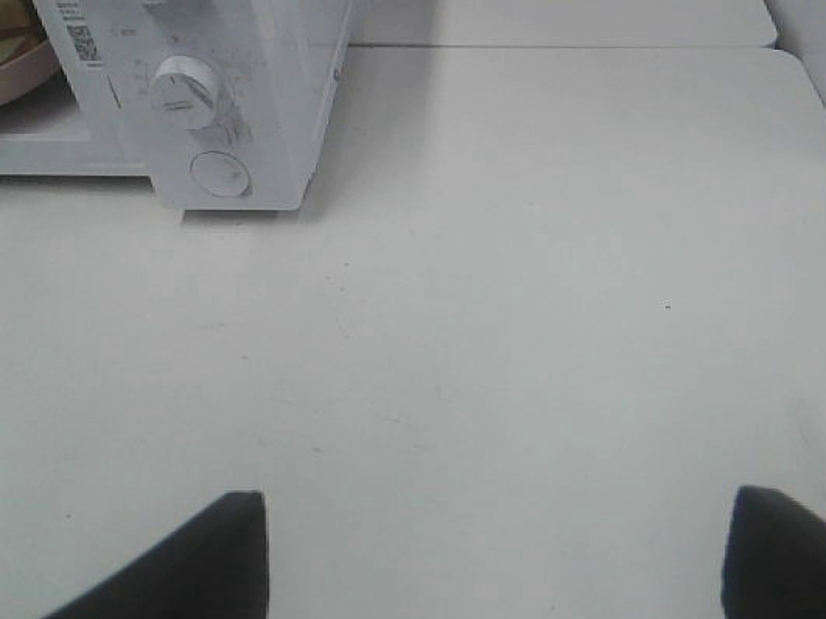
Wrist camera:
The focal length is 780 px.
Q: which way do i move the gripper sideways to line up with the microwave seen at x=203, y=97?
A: left
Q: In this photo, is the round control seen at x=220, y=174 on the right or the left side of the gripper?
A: left
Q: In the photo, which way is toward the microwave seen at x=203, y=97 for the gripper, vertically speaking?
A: up
